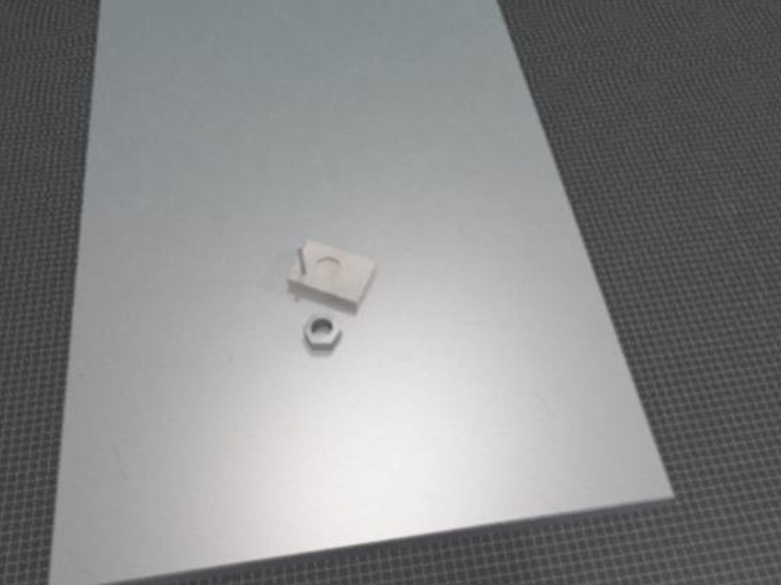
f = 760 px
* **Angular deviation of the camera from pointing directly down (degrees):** 32 deg
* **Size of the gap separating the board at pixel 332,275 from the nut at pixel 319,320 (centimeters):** 2 cm
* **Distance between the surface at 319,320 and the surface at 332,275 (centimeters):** 5 cm
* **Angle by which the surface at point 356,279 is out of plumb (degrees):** 90 deg
